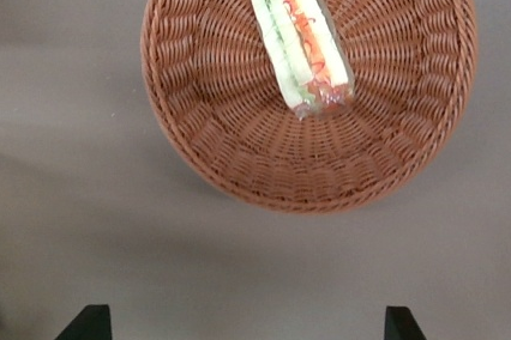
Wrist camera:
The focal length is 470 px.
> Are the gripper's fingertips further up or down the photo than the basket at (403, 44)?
The gripper's fingertips are further down in the photo.
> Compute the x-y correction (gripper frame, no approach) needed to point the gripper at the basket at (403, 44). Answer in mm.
Move 124mm to the right and 118mm up.
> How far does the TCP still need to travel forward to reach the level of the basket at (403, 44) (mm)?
About 297mm.
